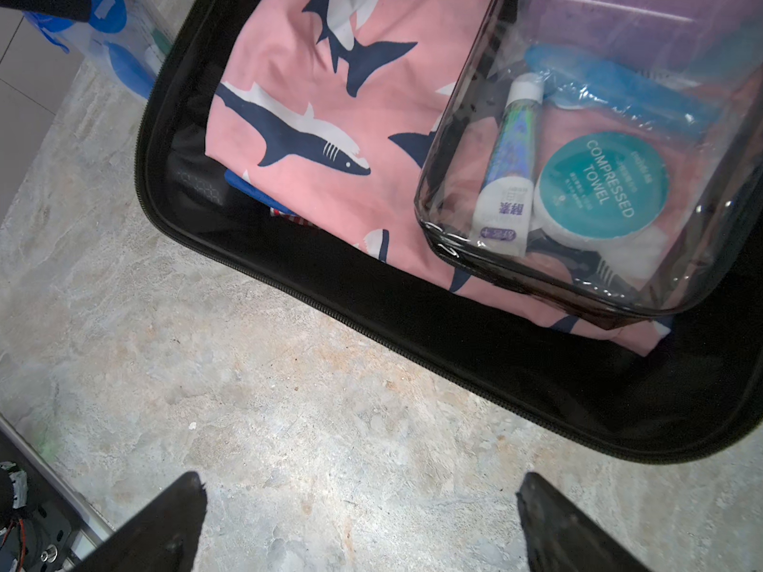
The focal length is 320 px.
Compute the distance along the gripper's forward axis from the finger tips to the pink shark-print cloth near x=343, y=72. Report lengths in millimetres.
219 millimetres
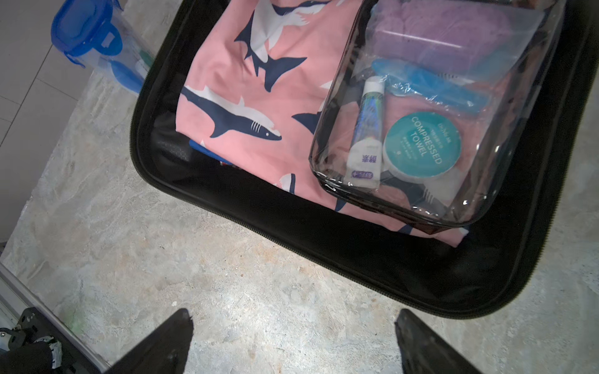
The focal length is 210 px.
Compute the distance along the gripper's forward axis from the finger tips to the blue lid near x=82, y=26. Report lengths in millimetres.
244 millimetres
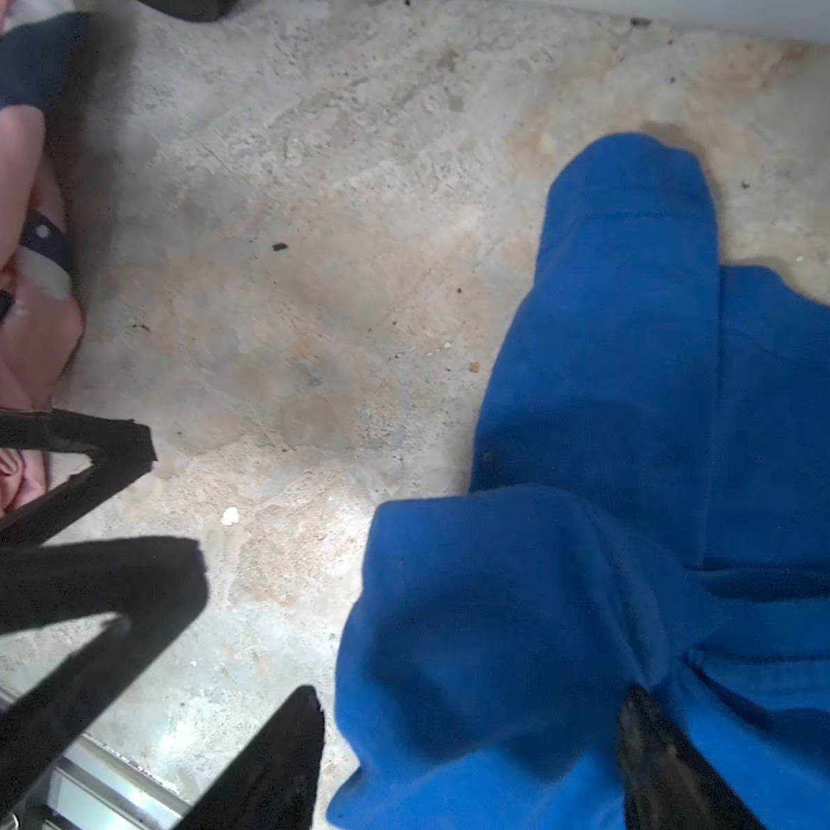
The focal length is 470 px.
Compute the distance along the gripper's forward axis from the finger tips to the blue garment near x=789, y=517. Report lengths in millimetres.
48 millimetres
